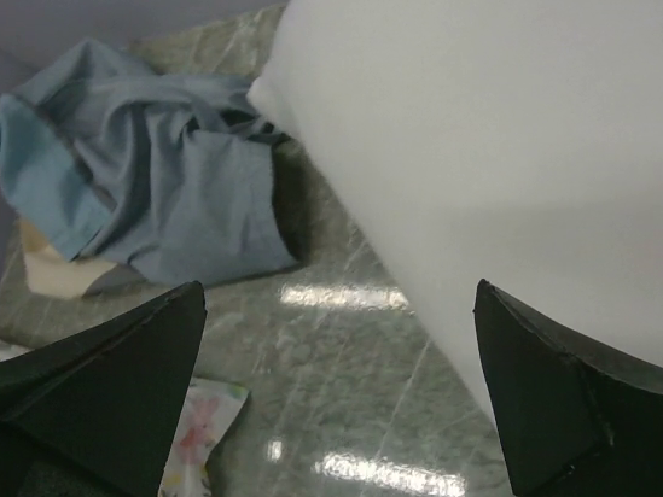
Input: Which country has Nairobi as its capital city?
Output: Nairobi is the capital of Kenya.
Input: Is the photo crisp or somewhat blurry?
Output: The photo is somewhat blurry.
Input: Guess how far the pillow seen at (501, 106) is from the lens. Roughly is fine. Write numbers in words.
Output: two hundred thirty-four millimetres
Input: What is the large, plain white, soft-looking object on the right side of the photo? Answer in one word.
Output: Pillow
Input: Tell me the distance from the camera to pixel (198, 170). Roughly is fine. Write numbers in words.
Output: four hundred ninety-four millimetres
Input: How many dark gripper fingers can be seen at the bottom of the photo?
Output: There are two dark gripper fingers.
